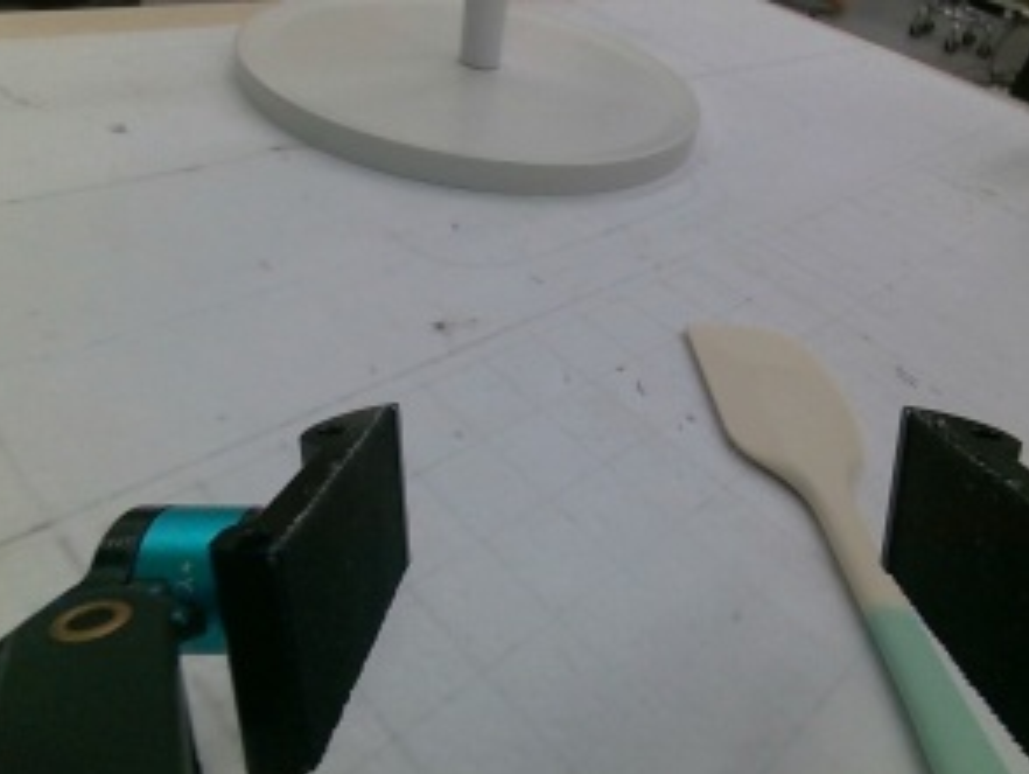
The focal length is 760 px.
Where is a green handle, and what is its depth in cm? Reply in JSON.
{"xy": [932, 709], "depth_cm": 15.5}
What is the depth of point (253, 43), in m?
0.322
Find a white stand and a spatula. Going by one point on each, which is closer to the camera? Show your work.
White stand: at (551, 113), depth ≈ 32.5 cm
Spatula: at (778, 397), depth ≈ 22.5 cm
Depths: 22.5 < 32.5
Closer to the camera: spatula
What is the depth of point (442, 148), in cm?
27.9
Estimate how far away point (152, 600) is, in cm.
6.7
